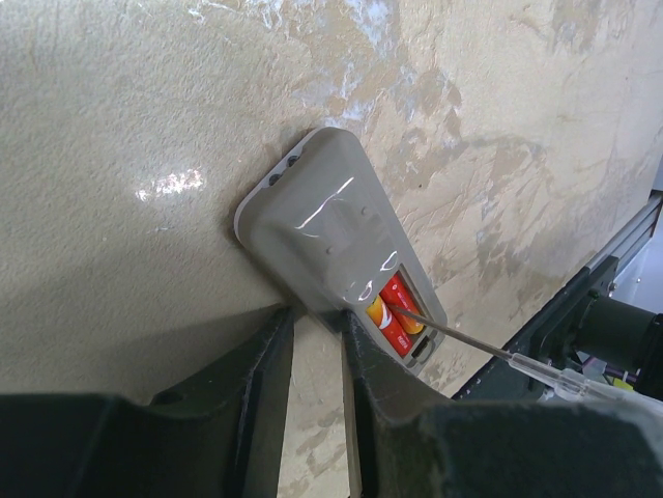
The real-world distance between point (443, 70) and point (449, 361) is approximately 18.0cm.
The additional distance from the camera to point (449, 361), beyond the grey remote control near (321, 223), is 14.3cm.
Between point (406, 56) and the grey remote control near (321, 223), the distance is 7.7cm.
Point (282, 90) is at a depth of 12.1cm.
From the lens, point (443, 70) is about 16.9cm away.
